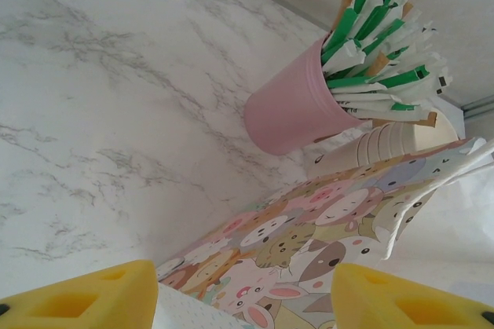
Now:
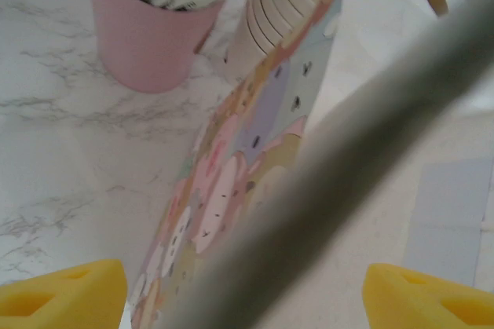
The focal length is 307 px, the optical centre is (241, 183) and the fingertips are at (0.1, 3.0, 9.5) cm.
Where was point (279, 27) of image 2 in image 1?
[383, 155]
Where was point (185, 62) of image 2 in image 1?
[300, 143]
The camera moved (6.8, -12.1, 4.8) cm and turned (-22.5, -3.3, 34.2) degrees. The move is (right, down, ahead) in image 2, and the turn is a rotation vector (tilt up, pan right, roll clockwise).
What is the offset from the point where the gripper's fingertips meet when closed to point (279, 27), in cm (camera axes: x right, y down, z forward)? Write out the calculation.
Same point in image 1: (383, 155)
Lens distortion: small
With the camera's turn undone = (383, 155) rotated by (22.5, 3.3, -34.2) degrees = (343, -78)
Shift in y = -78 − 27 = -105 px
Pixels from centre = -78 − 183 = -261 px
Depth = (focal length × move down − pixels from centre × move ahead) / shift = (307 × (-12.1) − (-261) × 4.8) / (-105) = (-3714.7 − (-1252.8)) / (-105) = -2461.9 / (-105) = 23.4 cm
Right of the camera = (x − centre x) × depth / focal length = (279 − 241) × 23.4 / 307 = 2.9 cm
Down from the camera = (y − centre y) × depth / focal length = (27 − 183) × 23.4 / 307 = -11.9 cm
From the fingertips = (right, down, depth) − fingertips = (2.9, -11.9, 23.4) − (0.1, 3.0, 9.5) = (2.8, -14.9, 13.9) cm
Between the fingers? no
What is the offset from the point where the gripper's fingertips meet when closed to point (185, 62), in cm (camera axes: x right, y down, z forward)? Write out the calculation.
Same point in image 1: (300, 143)
Lens distortion: small
With the camera's turn undone = (300, 143) rotated by (22.5, 3.3, -34.2) degrees = (251, -26)
Shift in y = -26 − 62 = -88 px
Pixels from centre = -26 − 183 = -209 px
Depth = (focal length × move down − pixels from centre × move ahead) / shift = (307 × (-12.1) − (-209) × 4.8) / (-88) = (-3714.7 − (-1003.2)) / (-88) = -2711.5 / (-88) = 30.8 cm
Right of the camera = (x − centre x) × depth / focal length = (185 − 241) × 30.8 / 307 = -5.6 cm
Down from the camera = (y − centre y) × depth / focal length = (62 − 183) × 30.8 / 307 = -12.1 cm
From the fingertips = (right, down, depth) − fingertips = (-5.6, -12.1, 30.8) − (0.1, 3.0, 9.5) = (-5.7, -15.1, 21.3) cm
Between the fingers? no
